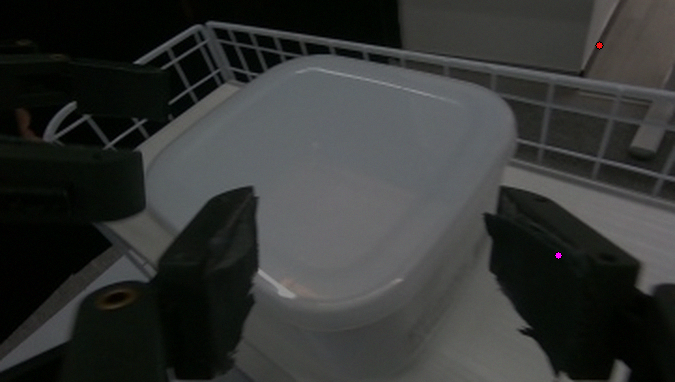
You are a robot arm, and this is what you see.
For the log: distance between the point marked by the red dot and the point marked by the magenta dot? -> 202.9 cm
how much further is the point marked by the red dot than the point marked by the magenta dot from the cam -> 161.3 cm
